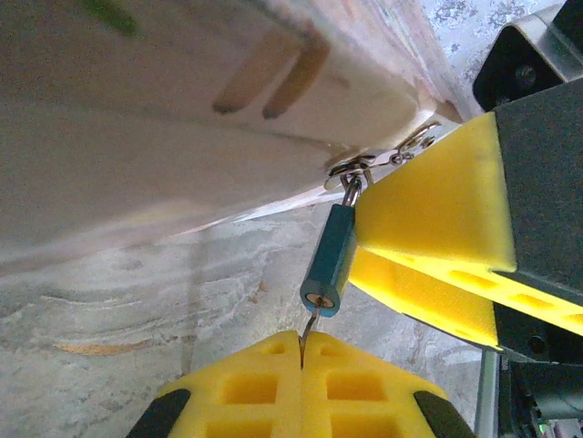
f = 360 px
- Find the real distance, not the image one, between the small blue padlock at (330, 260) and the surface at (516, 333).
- 7.2 centimetres.
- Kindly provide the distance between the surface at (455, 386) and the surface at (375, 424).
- 24.4 centimetres.
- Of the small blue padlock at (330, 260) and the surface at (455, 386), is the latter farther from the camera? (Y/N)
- Y.
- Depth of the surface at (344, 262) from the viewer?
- 9.3 centimetres.
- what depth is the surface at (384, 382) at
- 6.6 centimetres.
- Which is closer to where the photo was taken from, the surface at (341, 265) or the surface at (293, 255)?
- The surface at (341, 265).
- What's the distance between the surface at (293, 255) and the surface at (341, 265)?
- 7.5 centimetres.
